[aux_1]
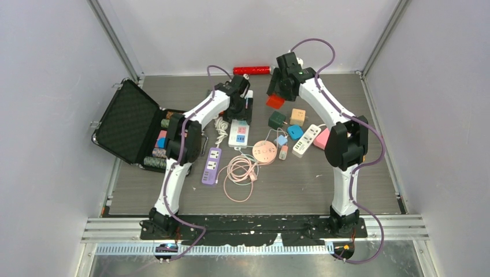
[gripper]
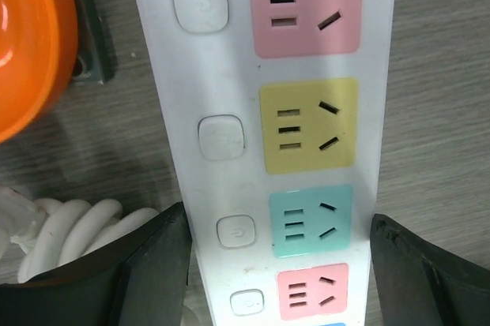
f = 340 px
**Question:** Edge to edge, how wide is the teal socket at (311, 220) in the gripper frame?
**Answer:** The true width of the teal socket at (311, 220) in the gripper frame is 1 in.

